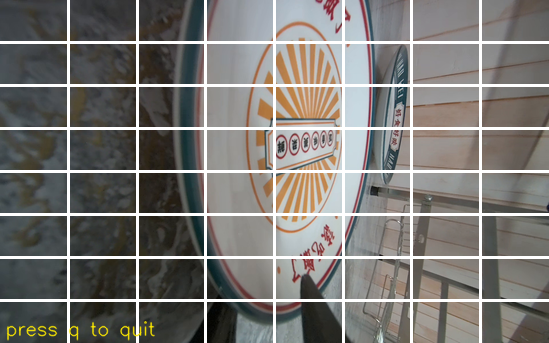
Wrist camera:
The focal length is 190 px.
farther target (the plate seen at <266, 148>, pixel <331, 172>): pixel <331, 172>
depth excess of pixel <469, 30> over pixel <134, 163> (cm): 26.8
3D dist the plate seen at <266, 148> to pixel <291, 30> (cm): 5.7
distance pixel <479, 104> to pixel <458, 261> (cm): 39.7
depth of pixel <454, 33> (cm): 33.9
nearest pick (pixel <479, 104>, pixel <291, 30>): pixel <291, 30>
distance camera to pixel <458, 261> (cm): 52.0
